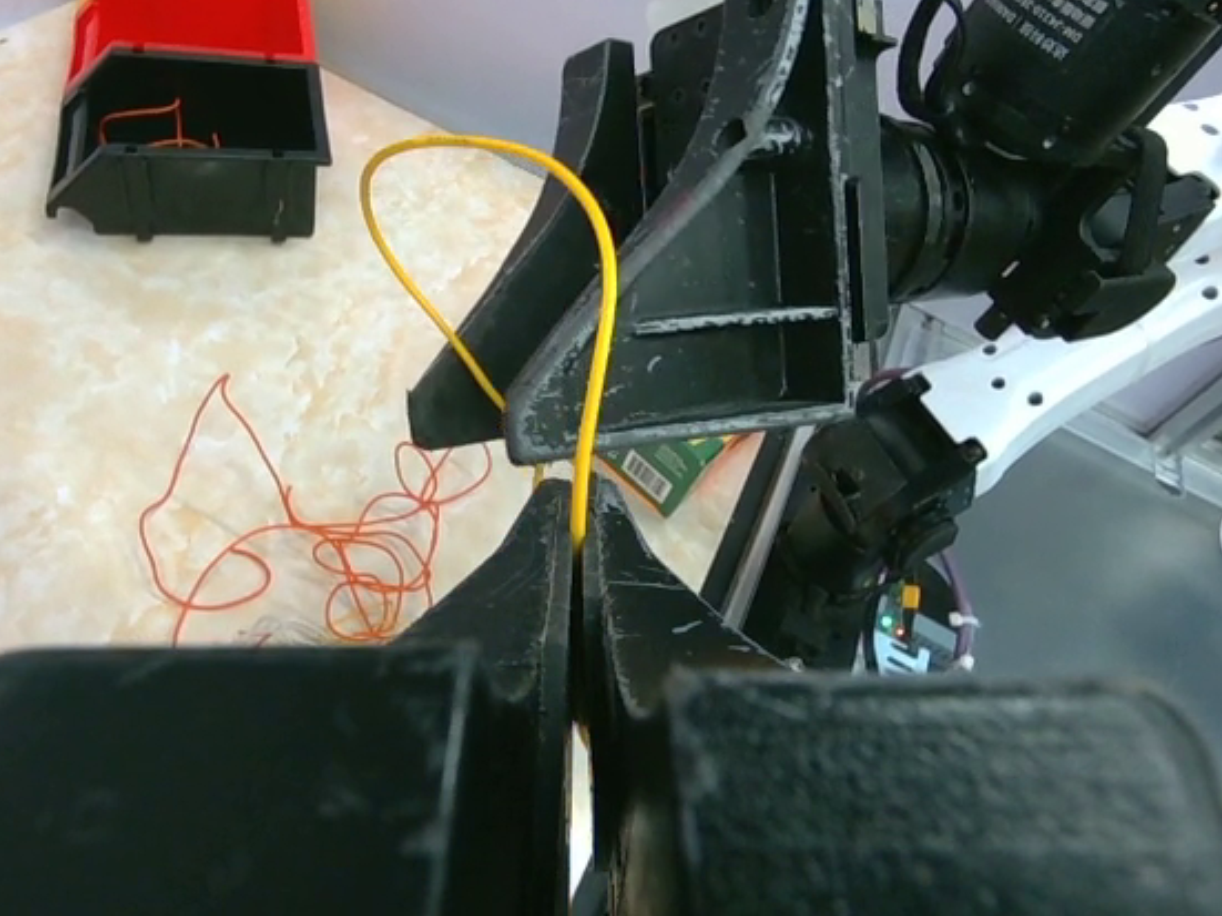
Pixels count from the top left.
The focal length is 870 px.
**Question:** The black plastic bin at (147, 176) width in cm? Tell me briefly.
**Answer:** It's about 13.2 cm across.

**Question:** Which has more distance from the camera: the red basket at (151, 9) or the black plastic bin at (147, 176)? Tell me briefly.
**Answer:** The red basket, it's more distant.

